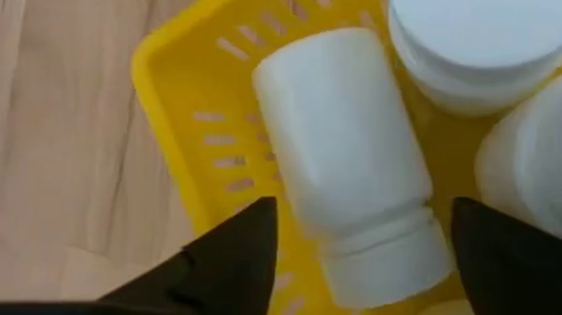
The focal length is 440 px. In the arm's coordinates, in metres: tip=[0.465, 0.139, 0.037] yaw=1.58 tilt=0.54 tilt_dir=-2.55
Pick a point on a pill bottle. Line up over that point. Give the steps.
Pill bottle: at (353, 170)
Spot straight below the gripper: (364, 215)
Error right in the picture ≈ -0.001 m
Error up in the picture ≈ 0.011 m
Picture right, in the arm's axes = (cos(yaw), sin(yaw)) = (cos(1.58), sin(1.58)) = (-0.009, 1.000)
Picture up, in the arm's axes = (-sin(yaw), cos(yaw)) = (-1.000, -0.009)
Move = error right × picture right + error up × picture up = -0.001 × (-0.009, 1.000) + 0.011 × (-1.000, -0.009) = (-0.011, -0.001) m
Goal = tip + move = (0.465, 0.139) + (-0.011, -0.001) = (0.454, 0.138) m
Distance to move = √((-0.011)² + (-0.001)²) = 0.011 m
Lined up before the move (within 0.02 m)? 0.011 < 0.02, so yes
